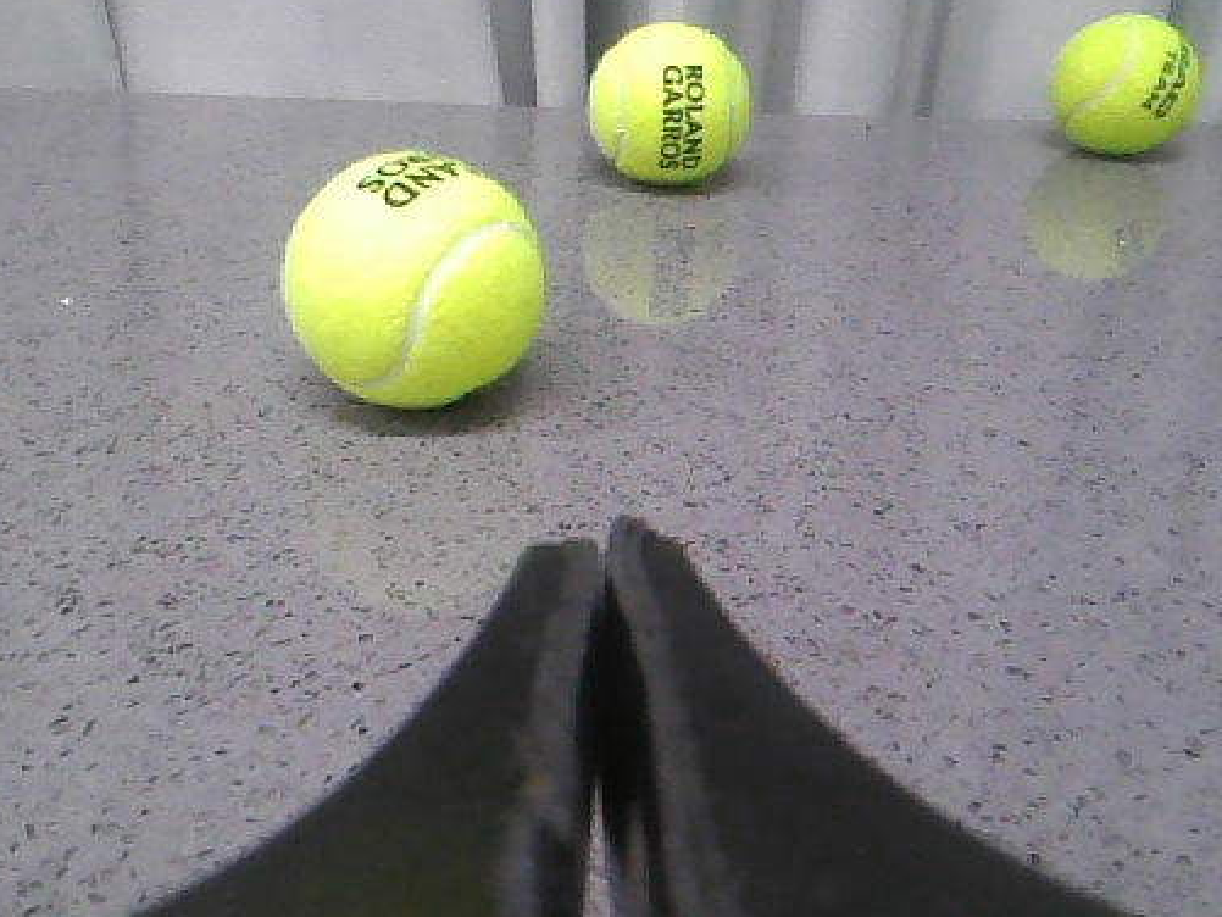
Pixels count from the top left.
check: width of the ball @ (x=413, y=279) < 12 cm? yes
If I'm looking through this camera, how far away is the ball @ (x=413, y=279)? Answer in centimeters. Looks like 29.0 cm.
